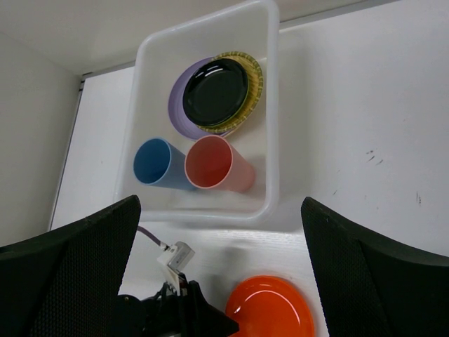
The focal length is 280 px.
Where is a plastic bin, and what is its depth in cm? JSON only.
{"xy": [245, 27], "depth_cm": 52.1}
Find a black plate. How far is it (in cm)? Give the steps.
Position in the image: (215, 91)
Edges: (184, 108), (247, 77)
Apparent size = sqrt((247 - 184)**2 + (108 - 77)**2) = 70 px
True size ~ 14.6 cm
Distance = focal length * true size / apparent size = 280 * 14.6 / 70 = 58.4 cm
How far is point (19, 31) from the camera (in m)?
0.72
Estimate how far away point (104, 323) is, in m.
0.11
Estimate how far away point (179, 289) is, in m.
0.40
